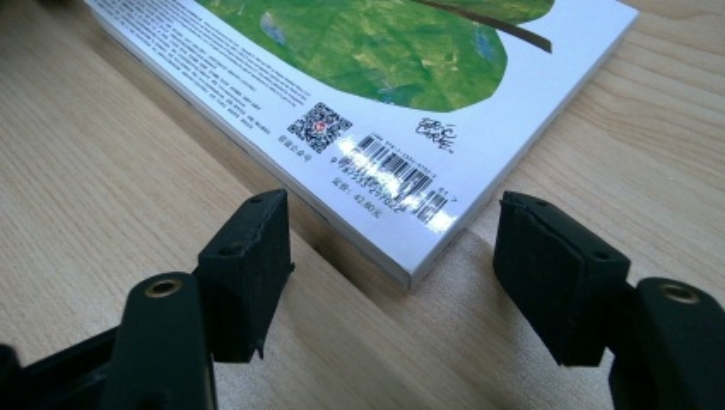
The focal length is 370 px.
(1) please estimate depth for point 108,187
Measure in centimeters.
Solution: approximately 12.5 cm
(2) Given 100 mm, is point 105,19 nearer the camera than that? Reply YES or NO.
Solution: NO
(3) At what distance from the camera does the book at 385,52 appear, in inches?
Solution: approximately 4.5 in
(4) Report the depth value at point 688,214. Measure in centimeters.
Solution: approximately 11.1 cm
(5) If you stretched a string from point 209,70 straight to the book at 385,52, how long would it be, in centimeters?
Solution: approximately 5.6 cm
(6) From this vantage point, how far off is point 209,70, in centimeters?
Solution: approximately 11.8 cm
